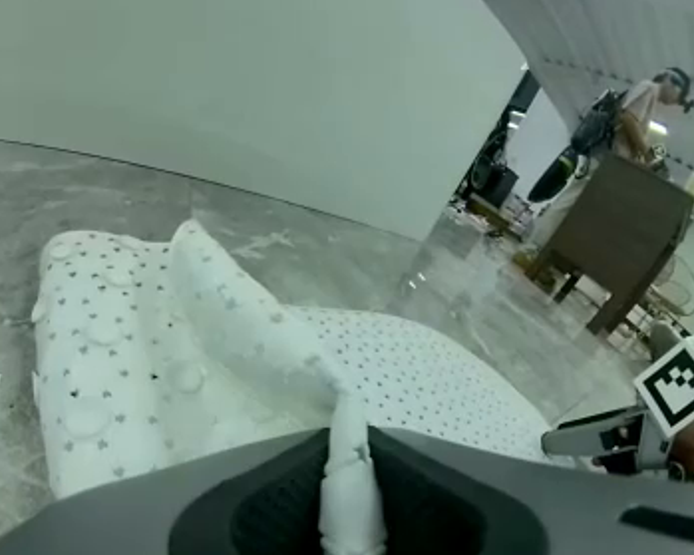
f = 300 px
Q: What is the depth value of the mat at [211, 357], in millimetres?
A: 147 mm
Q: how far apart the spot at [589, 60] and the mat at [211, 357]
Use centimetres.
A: 552.4 cm
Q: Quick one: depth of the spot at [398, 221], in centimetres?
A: 73.6 cm
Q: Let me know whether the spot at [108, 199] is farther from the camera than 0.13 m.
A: yep
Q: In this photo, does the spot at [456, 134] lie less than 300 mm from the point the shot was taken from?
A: nope
